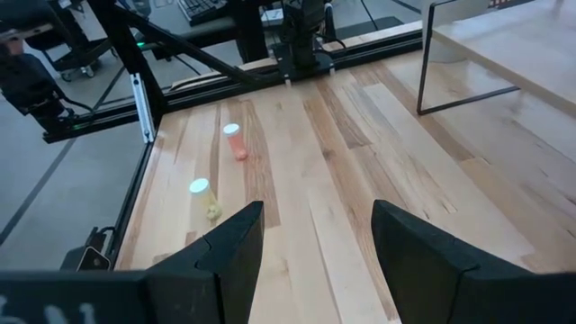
how far do the fingers have to go forward to get to the chunkier white labelled bottle at (201, 190)
Answer: The approach-axis offset between the TCP and the chunkier white labelled bottle at (201, 190) is 10.0 inches.
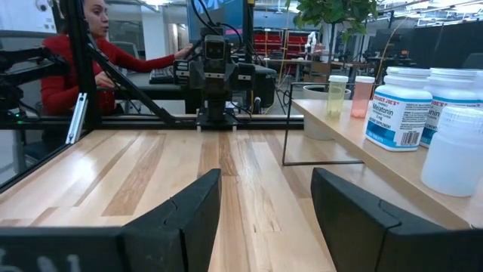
how far do the fingers have to go forward to get to the pale translucent medicine bottle at (337, 80)
Answer: The approach-axis offset between the TCP and the pale translucent medicine bottle at (337, 80) is 10.5 inches.
